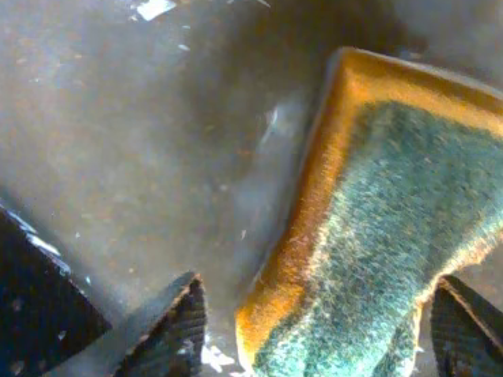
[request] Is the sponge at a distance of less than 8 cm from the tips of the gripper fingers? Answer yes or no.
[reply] Yes.
